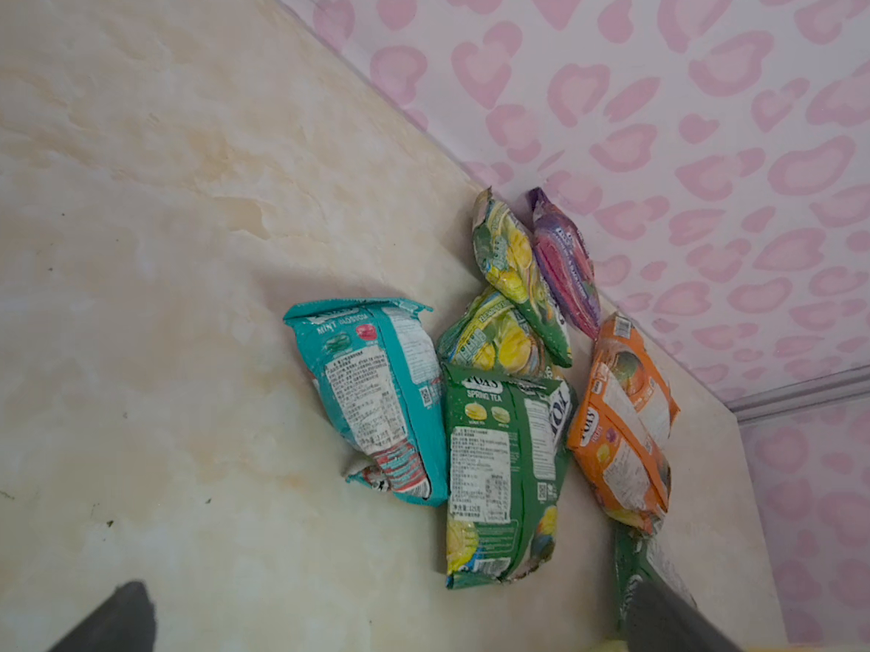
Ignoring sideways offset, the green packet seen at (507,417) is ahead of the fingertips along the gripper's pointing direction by 0.244 meters.
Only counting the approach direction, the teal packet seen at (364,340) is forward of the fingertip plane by 0.219 meters.
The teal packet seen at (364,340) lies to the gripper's left.
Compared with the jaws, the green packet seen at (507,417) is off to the right.
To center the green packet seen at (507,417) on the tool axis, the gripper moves 0.088 meters to the right and 0.140 meters down.
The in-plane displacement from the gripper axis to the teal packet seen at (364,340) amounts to 0.017 meters to the left and 0.065 meters down.
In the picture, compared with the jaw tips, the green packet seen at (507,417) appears higher.
